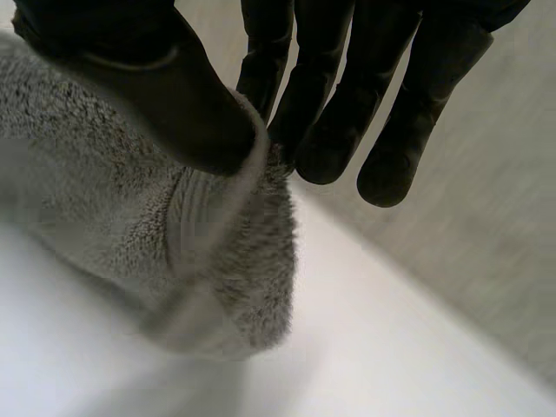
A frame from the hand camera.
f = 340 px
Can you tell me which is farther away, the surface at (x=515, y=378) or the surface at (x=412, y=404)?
The surface at (x=515, y=378)
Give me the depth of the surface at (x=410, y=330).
Approximately 498 millimeters
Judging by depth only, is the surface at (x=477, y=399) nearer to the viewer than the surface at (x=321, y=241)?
Yep
